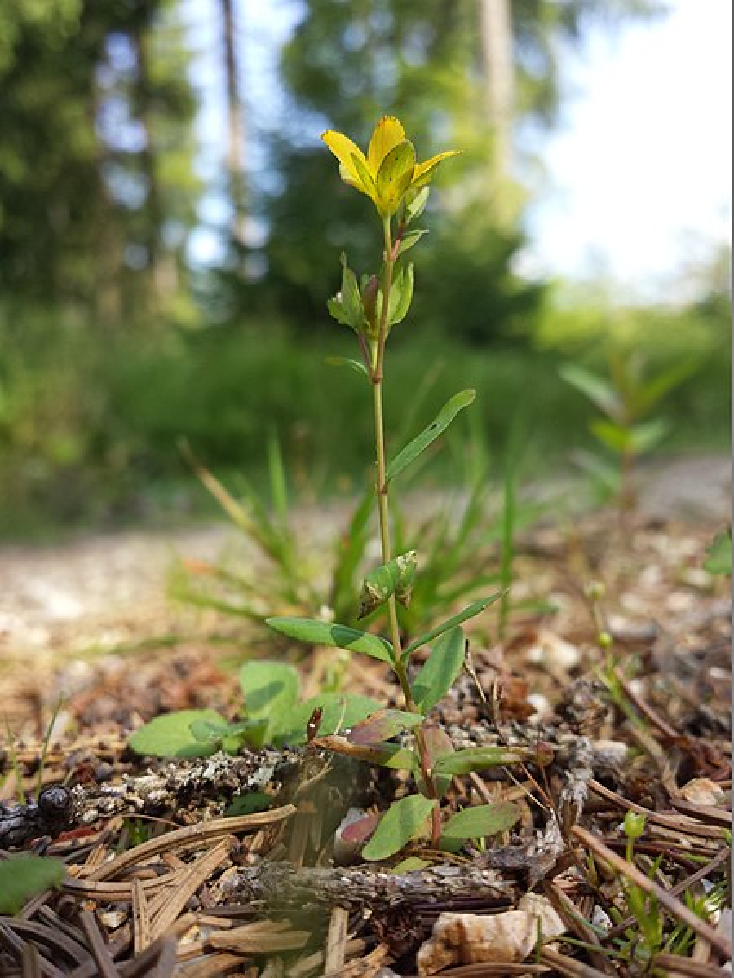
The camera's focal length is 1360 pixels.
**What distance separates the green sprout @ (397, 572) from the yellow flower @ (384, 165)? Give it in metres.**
Roughly 0.054 meters.

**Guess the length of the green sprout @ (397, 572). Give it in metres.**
I'd guess 0.097 meters.

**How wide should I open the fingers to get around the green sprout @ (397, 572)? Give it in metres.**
It measures about 0.031 meters.

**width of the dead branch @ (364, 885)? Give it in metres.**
I'd put it at 0.005 meters.

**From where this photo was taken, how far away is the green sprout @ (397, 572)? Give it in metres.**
Depth: 0.183 meters.

